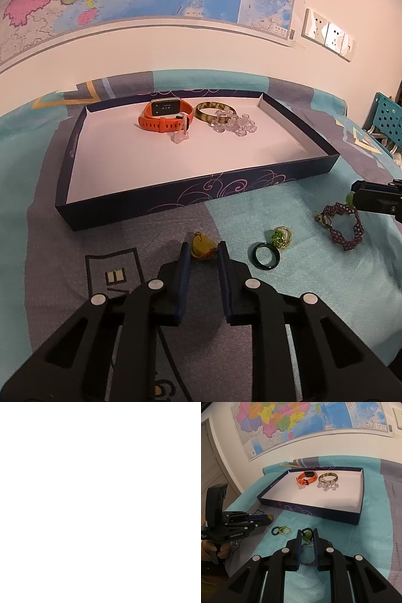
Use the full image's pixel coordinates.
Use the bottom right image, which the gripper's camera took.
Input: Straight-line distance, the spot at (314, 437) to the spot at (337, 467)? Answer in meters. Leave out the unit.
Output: 0.174
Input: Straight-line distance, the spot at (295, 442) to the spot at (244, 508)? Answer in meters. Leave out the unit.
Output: 0.370
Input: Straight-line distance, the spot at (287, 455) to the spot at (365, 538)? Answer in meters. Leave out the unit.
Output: 0.496
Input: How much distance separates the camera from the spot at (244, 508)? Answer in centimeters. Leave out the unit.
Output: 34.1
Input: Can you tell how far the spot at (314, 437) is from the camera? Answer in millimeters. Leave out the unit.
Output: 327
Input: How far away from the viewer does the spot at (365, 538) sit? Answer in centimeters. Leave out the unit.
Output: 12.1
